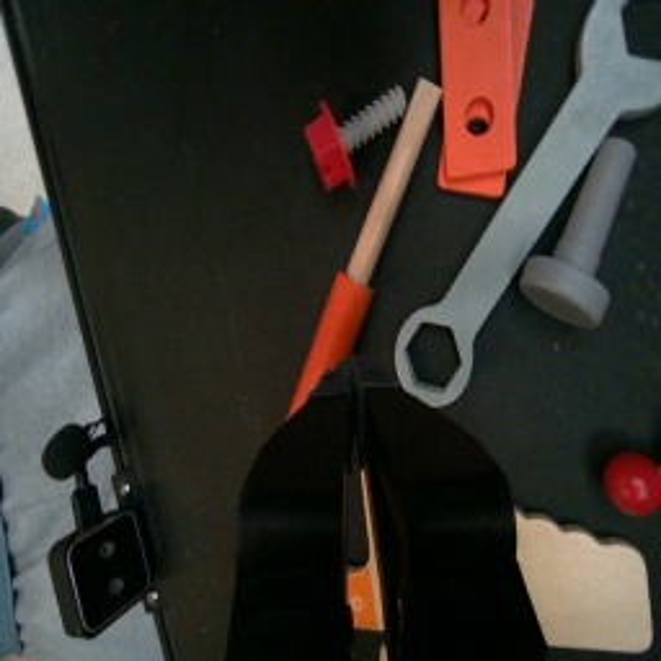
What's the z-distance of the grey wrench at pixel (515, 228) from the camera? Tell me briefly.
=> Around 7.0 inches.
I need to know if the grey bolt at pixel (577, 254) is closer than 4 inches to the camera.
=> No
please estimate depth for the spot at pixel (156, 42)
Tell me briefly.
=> About 10.0 inches.
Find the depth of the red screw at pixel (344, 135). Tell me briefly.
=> 7.5 inches, roughly.
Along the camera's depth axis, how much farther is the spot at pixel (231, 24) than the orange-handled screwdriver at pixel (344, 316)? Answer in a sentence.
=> The spot at pixel (231, 24) is farther by 1.3 inches.
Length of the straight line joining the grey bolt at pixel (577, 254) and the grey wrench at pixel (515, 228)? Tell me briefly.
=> Best guess: 1.1 inches.
